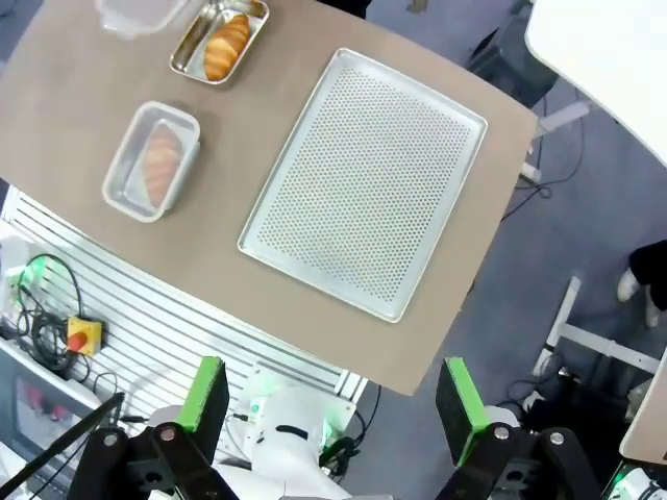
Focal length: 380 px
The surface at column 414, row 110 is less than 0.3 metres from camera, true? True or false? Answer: false
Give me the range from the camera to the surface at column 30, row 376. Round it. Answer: Roughly 69 centimetres.
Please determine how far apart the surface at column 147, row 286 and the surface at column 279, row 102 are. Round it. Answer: The distance is about 48 centimetres.
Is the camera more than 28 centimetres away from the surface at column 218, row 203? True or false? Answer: true
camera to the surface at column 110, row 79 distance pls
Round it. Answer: I'd estimate 60 centimetres.
